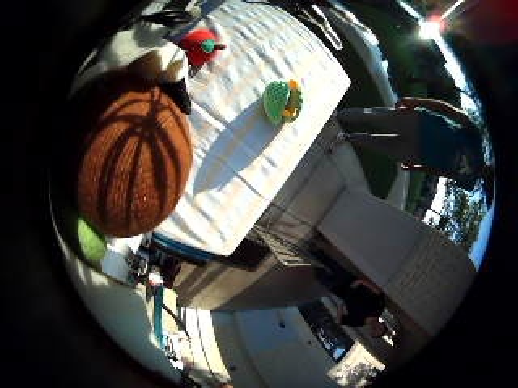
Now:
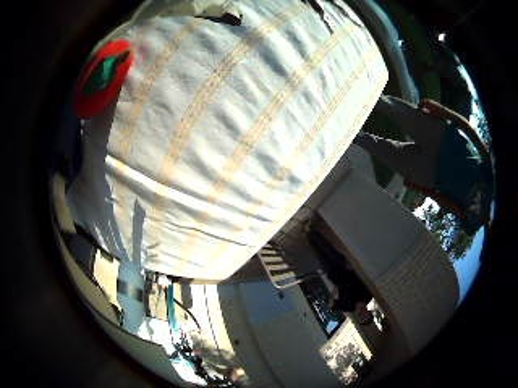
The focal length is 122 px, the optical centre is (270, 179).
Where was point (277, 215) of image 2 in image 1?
[281, 164]
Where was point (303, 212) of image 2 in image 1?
[304, 228]
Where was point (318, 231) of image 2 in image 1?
[319, 249]
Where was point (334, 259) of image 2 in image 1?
[338, 275]
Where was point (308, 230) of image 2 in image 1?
[309, 249]
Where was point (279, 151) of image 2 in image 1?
hidden
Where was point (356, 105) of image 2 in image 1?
[325, 97]
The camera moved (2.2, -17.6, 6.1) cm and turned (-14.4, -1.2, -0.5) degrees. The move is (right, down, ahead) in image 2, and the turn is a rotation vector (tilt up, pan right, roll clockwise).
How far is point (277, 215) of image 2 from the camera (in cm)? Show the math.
In image 1: (281, 164)
Lens distortion: small
Corrected for the turn = (281, 164) rotated by (14.4, 1.2, 0.5) degrees = (285, 131)
Shift in y = 131 - 215 = -84 px
Pixels from centre = 131 - 179 = -48 px
Depth = (focal length * move down - pixels from centre * move ahead) / shift = (122 * (-17.6) - (-48) * 6.1) / (-84) = (-2147.2 - (-292.8)) / (-84) = -1854.4 / (-84) = 22.1 cm
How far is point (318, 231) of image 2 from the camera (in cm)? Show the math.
In image 1: (319, 249)
Lens distortion: too large to triangulate
Estimated depth ~ 177.7 cm
